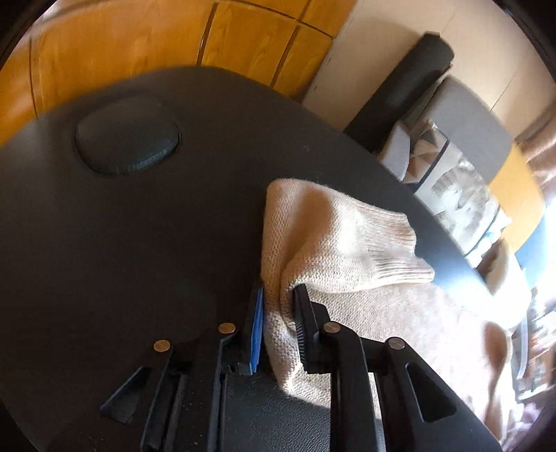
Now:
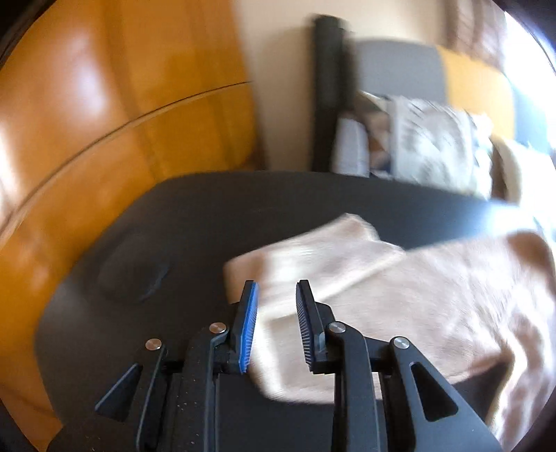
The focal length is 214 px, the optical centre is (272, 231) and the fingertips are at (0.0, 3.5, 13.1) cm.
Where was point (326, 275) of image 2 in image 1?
[375, 263]
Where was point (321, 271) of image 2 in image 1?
[374, 257]
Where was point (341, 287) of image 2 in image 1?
[376, 284]
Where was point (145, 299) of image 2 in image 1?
[131, 172]
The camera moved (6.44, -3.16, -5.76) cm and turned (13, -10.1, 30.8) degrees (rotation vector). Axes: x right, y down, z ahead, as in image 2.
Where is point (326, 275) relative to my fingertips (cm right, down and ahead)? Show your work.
Match in image 1: (375, 263)
Lens distortion: small
Corrected for the turn = (375, 263) rotated by (-13, 10.1, -30.8) degrees = (445, 241)
Disparity in x = 445 - 326 = 119 px
Pixels from centre = 445 - 272 = 173 px
Depth = (focal length × move right - pixels from centre × move ahead) / disparity = (214 × 6.44 - 173 × (-5.76)) / 119 = (1378.16 - (-996.48)) / 119 = 2374.64 / 119 = 20.0 cm
Right of the camera ≈ 5.2 cm
Down from the camera ≈ 4.3 cm
Offset = (right, down, depth) - fingertips = (5.2, 4.3, 20.0) - (0.0, 3.5, 13.1) = (5.2, 0.8, 6.9) cm
If I closed now, would that point be between the fingertips? no
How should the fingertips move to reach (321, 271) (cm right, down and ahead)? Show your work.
Match in image 1: (374, 257)
Lens distortion: small
Corrected for the turn = (374, 257) rotated by (-13, 10.1, -30.8) degrees = (439, 236)
Disparity in x = 439 - 321 = 118 px
Pixels from centre = 439 - 272 = 167 px
Depth = (focal length × move right - pixels from centre × move ahead) / disparity = (214 × 6.44 - 167 × (-5.76)) / 118 = (1378.16 - (-961.92)) / 118 = 2340.08 / 118 = 19.8 cm
Right of the camera ≈ 4.7 cm
Down from the camera ≈ 3.8 cm
Offset = (right, down, depth) - fingertips = (4.7, 3.8, 19.8) - (0.0, 3.5, 13.1) = (4.7, 0.3, 6.7) cm
If I closed now, would that point be between the fingertips? no
